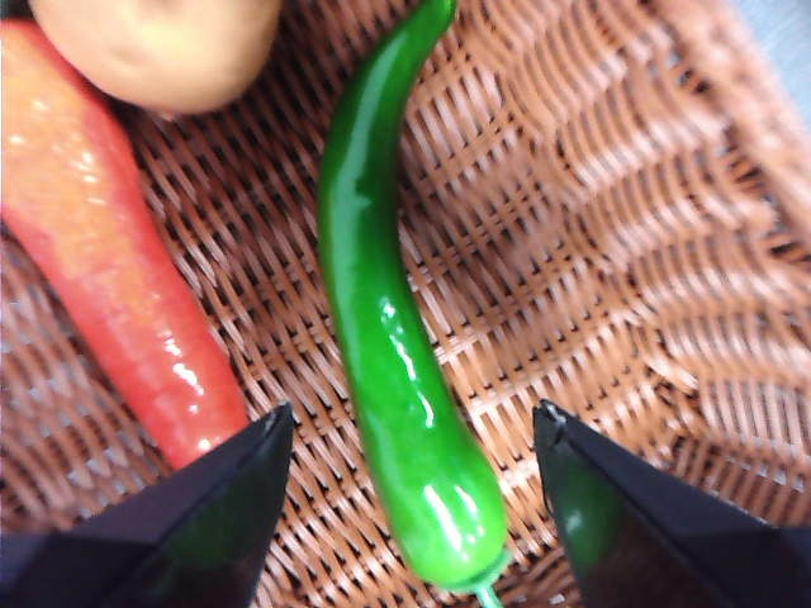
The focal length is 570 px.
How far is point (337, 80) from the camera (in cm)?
17.0
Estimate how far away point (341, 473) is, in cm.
17.7
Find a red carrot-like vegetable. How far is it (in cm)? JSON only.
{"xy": [108, 266], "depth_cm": 14.1}
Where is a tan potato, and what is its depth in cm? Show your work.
Position in the image: (160, 44)
Endpoints: (66, 58), (266, 58)
Span in pixels = 266 - 66 = 200 px
Physical span ~ 4.5 cm
Distance from the camera = focal length * physical span / span in pixels = 570 * 4.5 / 200 = 12.8 cm
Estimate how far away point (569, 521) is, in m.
0.09
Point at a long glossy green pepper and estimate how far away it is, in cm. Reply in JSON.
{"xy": [387, 341], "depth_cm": 14.7}
